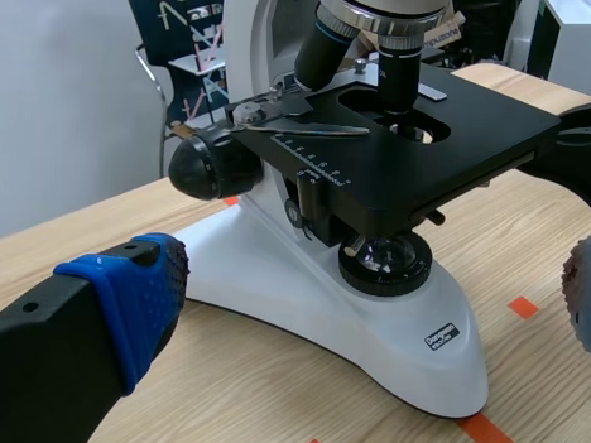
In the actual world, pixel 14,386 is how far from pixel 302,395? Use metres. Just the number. 0.302
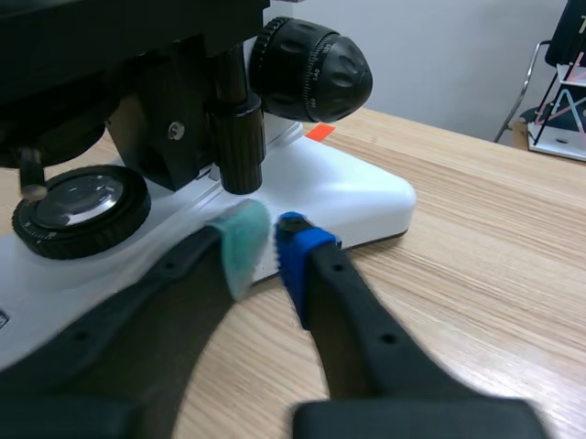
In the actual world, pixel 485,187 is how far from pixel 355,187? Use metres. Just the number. 0.157
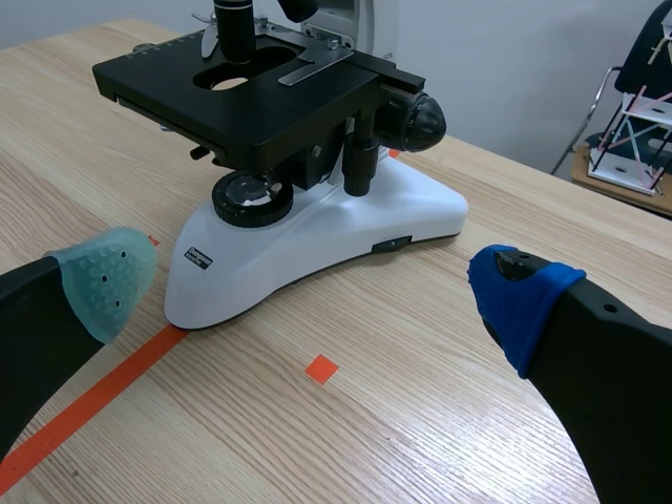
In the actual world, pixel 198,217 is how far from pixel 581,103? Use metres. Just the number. 1.317
